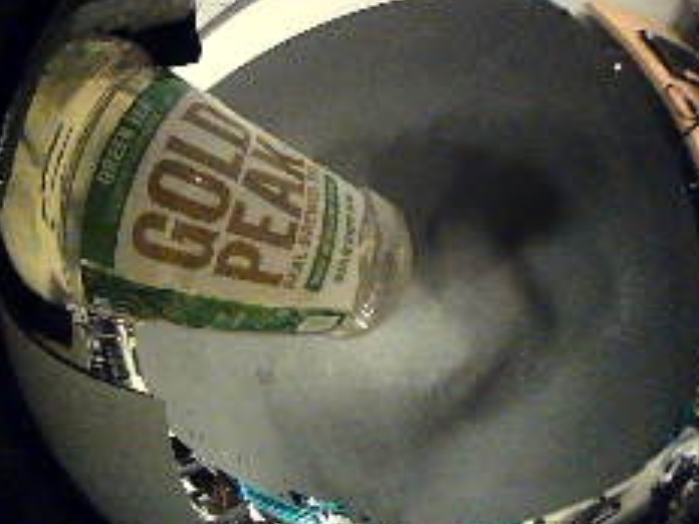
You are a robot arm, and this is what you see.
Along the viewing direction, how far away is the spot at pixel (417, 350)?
Somewhere near 20.8 cm.
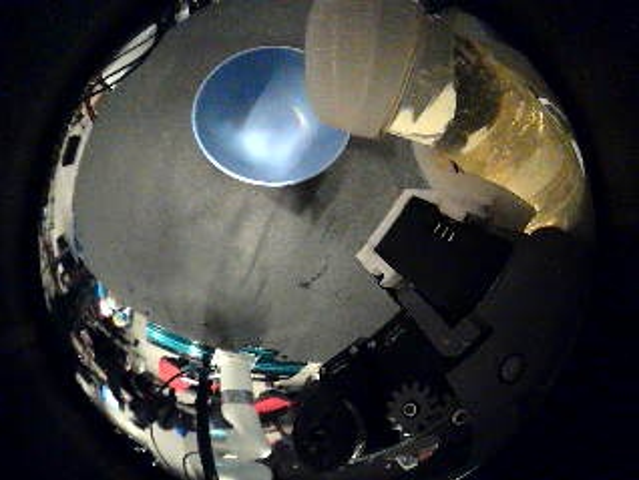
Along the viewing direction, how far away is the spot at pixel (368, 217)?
Somewhere near 26.1 cm.
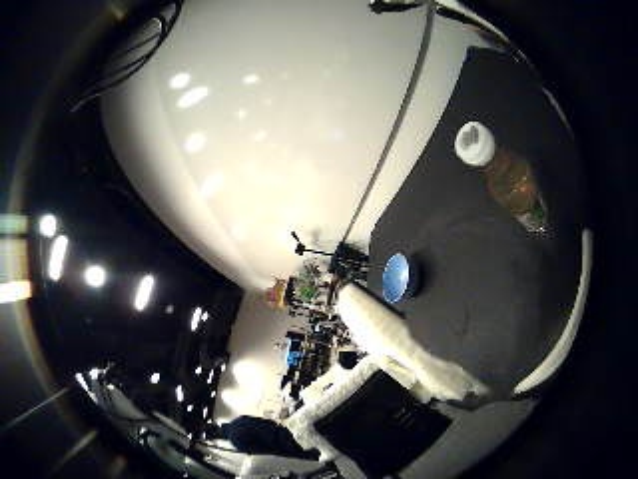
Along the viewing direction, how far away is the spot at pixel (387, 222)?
Somewhere near 77.9 cm.
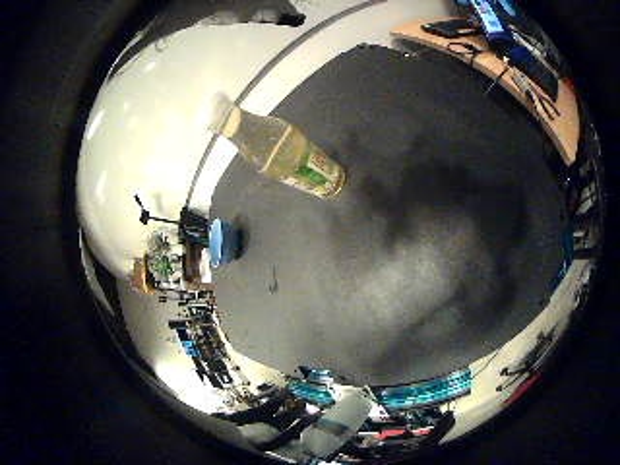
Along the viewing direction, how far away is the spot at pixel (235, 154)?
Somewhere near 66.9 cm.
